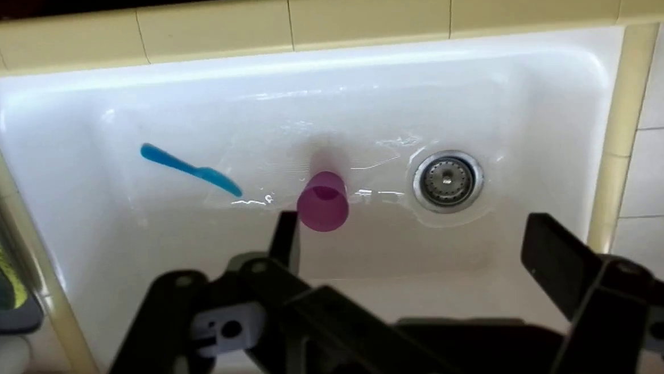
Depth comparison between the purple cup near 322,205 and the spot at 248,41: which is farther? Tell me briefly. the purple cup near 322,205
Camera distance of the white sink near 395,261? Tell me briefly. Its depth is about 74.4 centimeters.
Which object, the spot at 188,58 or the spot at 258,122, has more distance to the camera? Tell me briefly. The spot at 258,122 is deeper.
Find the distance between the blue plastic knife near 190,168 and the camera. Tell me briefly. About 68.2 centimeters.
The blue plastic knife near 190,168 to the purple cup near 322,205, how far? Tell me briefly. Approximately 22.6 centimeters.
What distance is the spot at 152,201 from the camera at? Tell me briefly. Roughly 71.1 centimeters from the viewpoint.
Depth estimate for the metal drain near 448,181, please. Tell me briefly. 68.3 centimeters.
